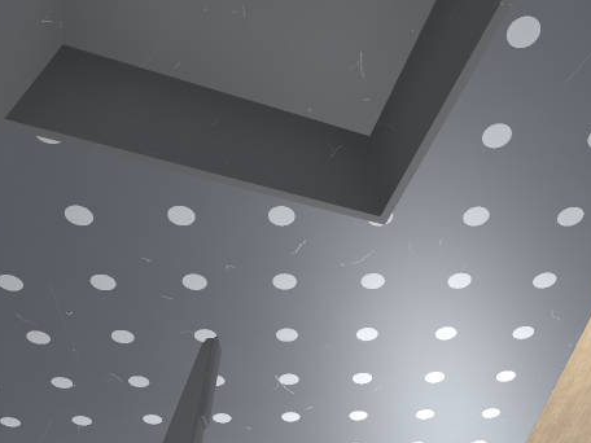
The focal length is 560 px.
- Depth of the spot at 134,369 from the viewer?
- 448 millimeters
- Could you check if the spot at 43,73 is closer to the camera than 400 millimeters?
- yes
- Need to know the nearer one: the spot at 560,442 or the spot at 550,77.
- the spot at 550,77
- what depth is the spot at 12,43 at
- 203 millimeters
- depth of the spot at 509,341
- 417 millimeters
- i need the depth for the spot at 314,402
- 479 millimeters
